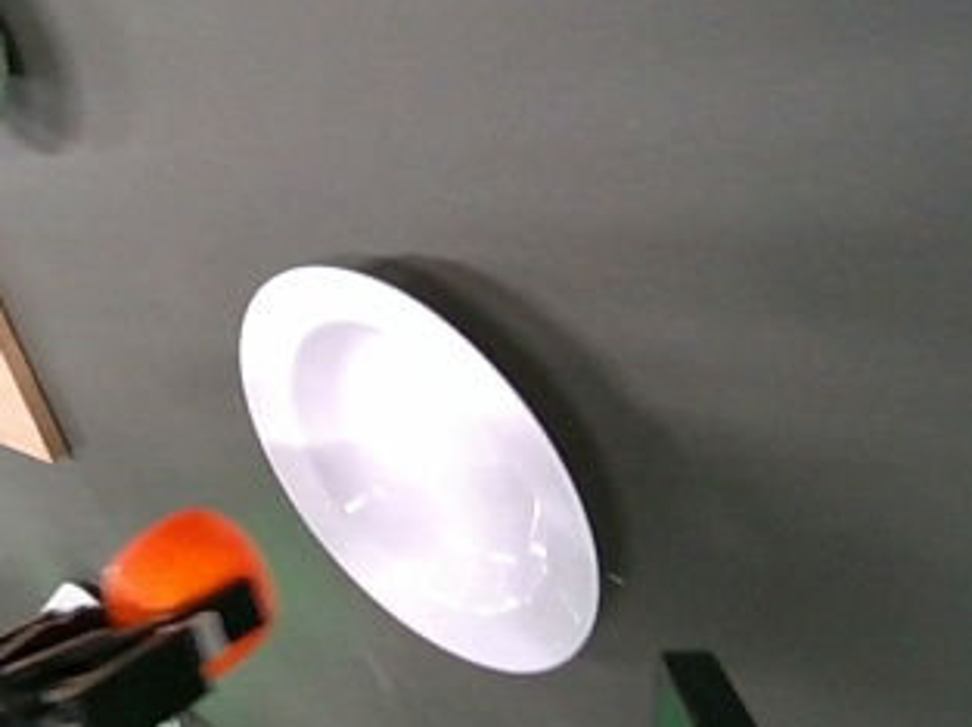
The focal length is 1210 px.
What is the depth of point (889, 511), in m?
0.416
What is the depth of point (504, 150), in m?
0.466
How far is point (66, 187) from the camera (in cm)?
74.6
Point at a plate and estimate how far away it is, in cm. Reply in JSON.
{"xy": [426, 480], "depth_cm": 59.6}
